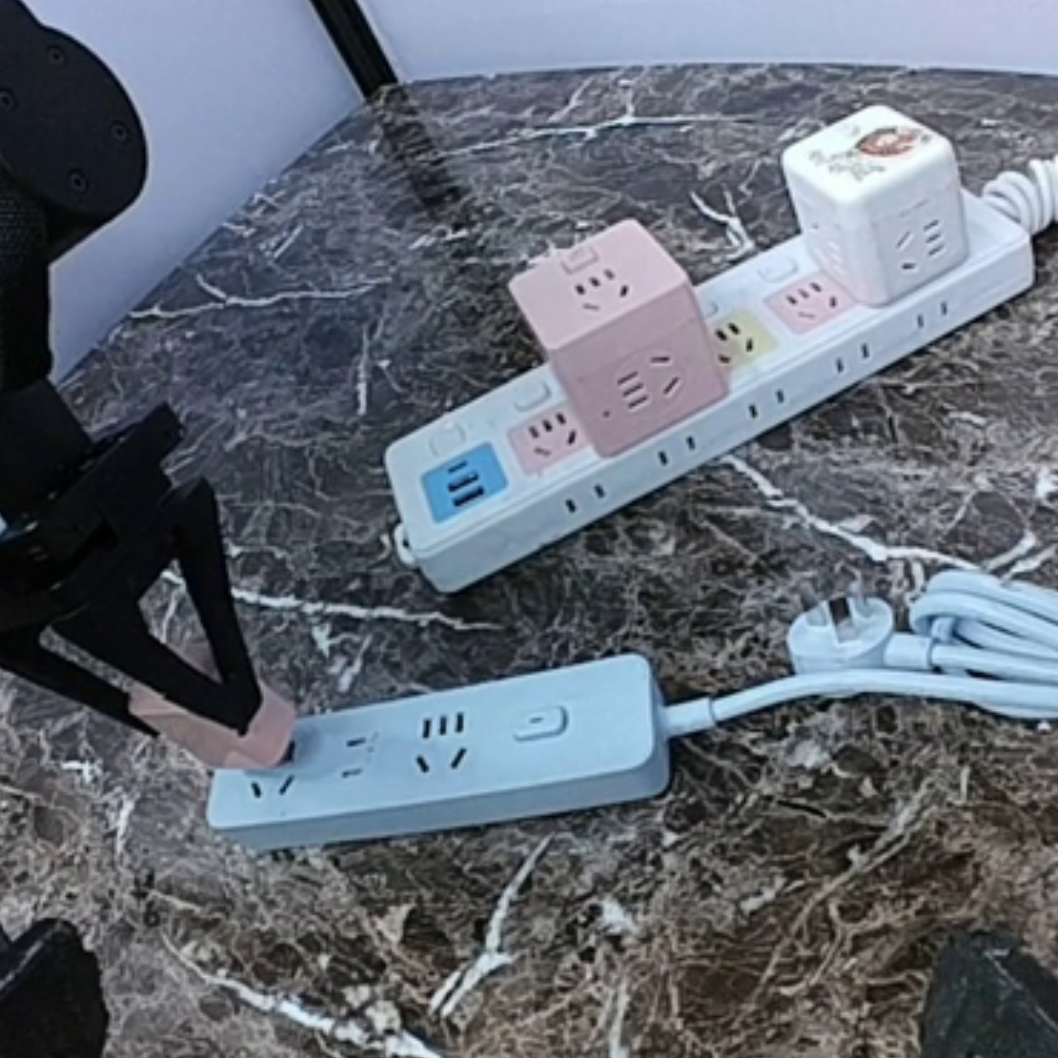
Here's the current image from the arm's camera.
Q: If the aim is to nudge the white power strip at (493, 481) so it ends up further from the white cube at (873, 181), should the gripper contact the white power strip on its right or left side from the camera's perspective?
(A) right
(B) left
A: A
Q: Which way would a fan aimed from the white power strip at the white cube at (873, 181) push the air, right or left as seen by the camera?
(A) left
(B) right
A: B
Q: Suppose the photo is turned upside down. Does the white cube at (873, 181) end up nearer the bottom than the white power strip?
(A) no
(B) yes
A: B
